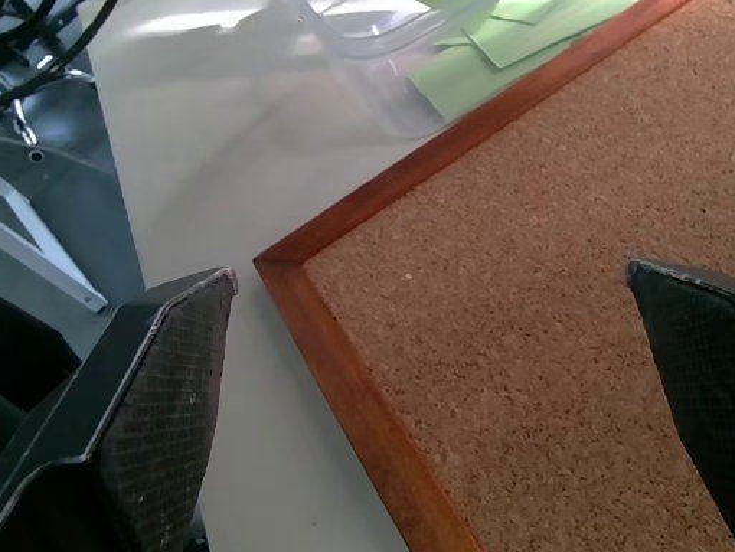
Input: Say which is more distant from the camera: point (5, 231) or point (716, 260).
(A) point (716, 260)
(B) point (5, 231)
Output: (B) point (5, 231)
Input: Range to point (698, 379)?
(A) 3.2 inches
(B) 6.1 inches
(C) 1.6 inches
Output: (A) 3.2 inches
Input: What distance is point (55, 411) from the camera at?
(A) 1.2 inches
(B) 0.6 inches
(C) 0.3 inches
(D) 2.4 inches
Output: (D) 2.4 inches
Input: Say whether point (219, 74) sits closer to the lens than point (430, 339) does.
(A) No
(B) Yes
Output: (A) No
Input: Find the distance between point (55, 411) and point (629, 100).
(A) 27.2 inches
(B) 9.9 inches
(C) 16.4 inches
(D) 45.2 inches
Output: (B) 9.9 inches
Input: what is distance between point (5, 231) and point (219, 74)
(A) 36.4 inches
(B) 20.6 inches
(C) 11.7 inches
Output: (A) 36.4 inches
